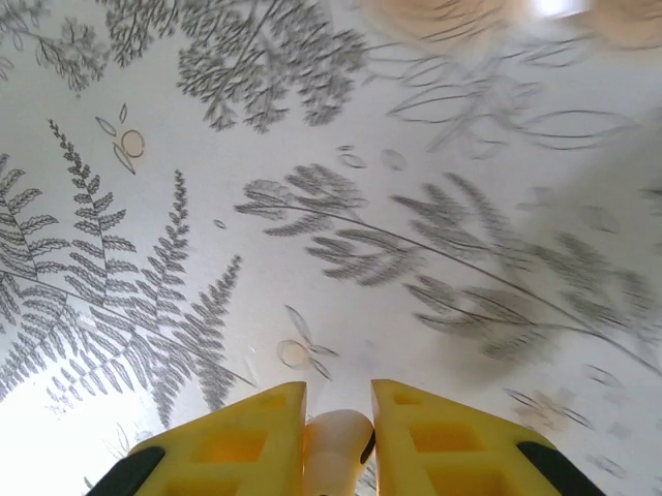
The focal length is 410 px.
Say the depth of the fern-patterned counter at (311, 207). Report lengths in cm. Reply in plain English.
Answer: The fern-patterned counter at (311, 207) has a depth from the camera of 10.3 centimetres.
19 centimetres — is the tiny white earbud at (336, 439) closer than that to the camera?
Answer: yes
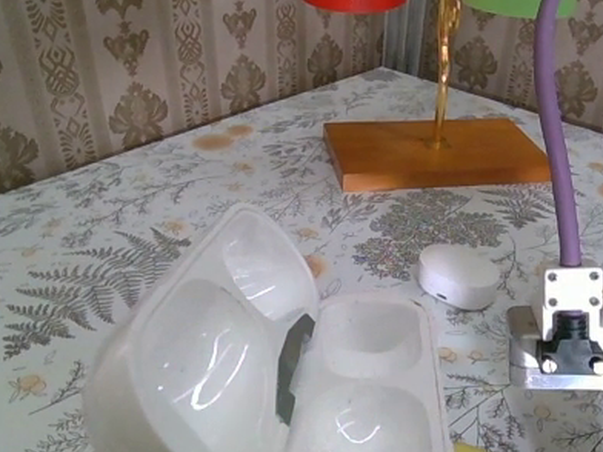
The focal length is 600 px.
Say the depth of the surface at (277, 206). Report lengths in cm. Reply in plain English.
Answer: The surface at (277, 206) has a depth from the camera of 52.7 centimetres.
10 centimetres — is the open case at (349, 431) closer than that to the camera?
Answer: yes
